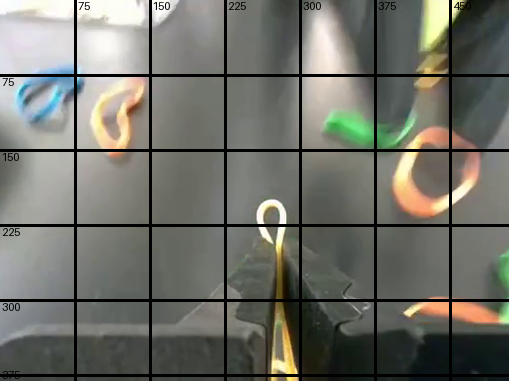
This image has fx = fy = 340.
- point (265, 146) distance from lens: 26.5 centimetres.
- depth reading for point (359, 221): 22.7 centimetres.
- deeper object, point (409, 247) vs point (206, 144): Point (206, 144).
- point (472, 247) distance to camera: 21.7 centimetres.
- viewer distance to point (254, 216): 22.9 centimetres.
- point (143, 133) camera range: 27.2 centimetres.
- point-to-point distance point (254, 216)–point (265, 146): 6.3 centimetres.
